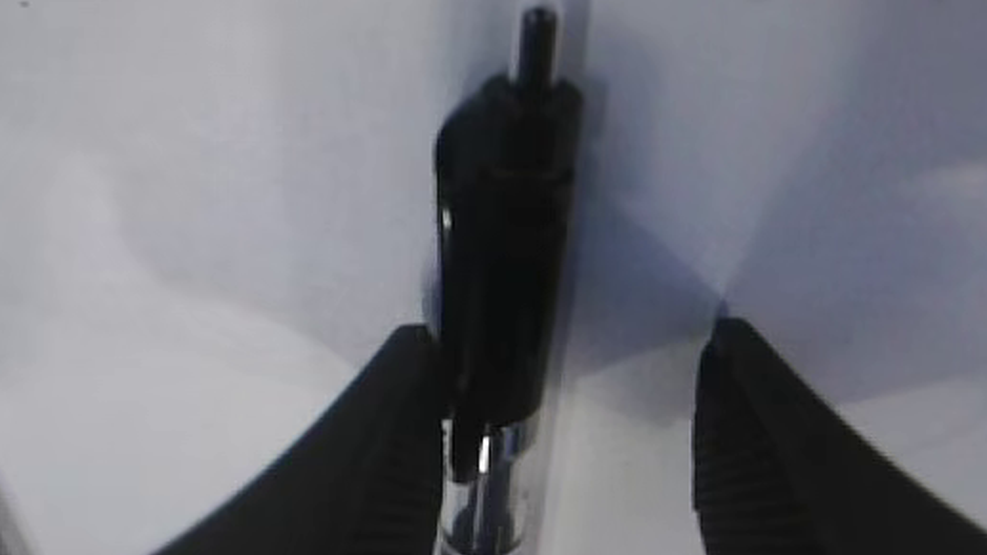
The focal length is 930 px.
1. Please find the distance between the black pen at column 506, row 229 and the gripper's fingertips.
Estimated at 2.5 centimetres.
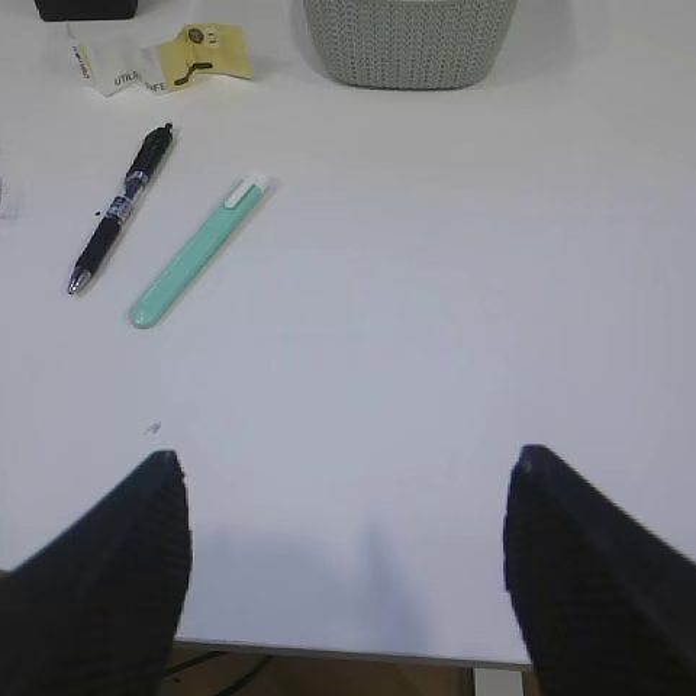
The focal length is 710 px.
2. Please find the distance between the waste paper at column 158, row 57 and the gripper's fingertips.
Estimated at 44.9 centimetres.
